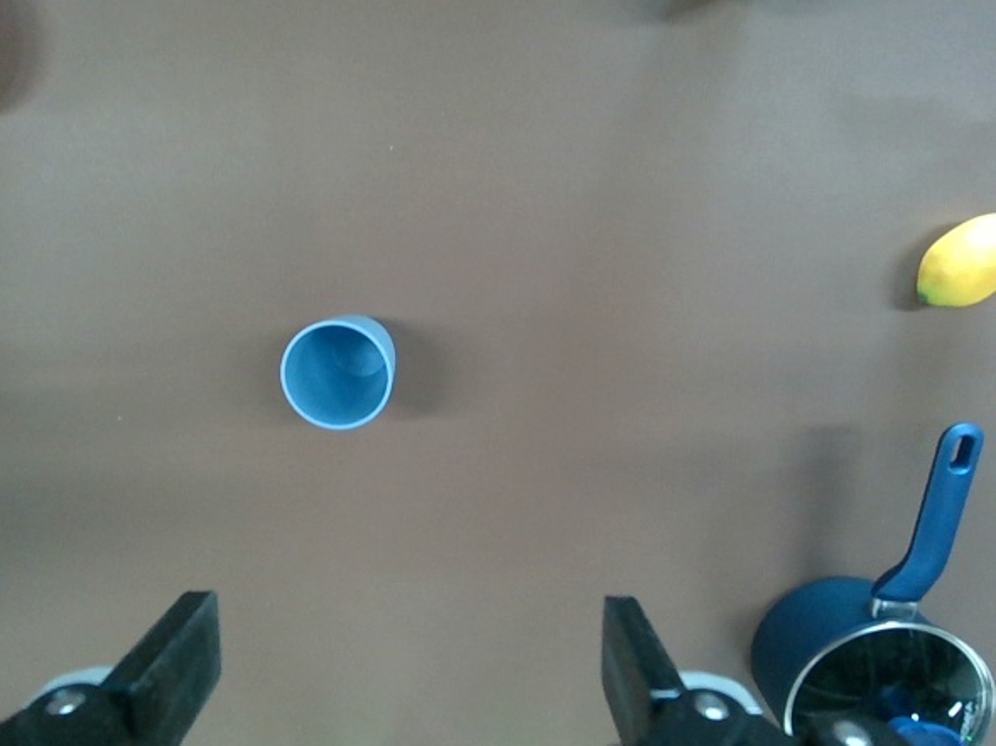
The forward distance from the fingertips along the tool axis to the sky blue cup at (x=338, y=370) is 16 inches.
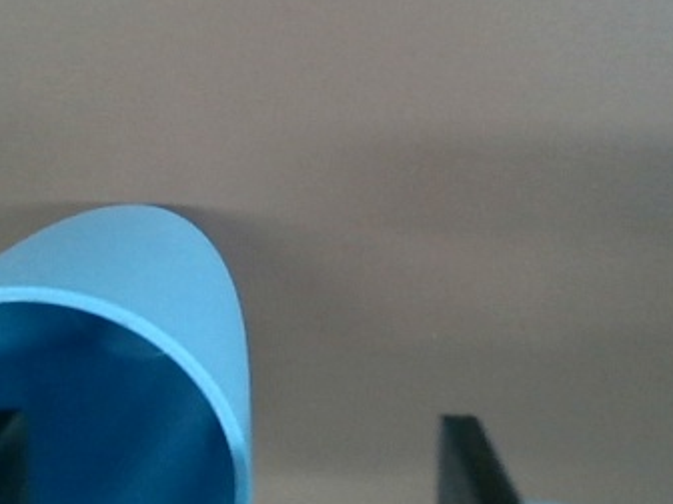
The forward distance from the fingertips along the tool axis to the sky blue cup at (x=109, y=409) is 2 inches.
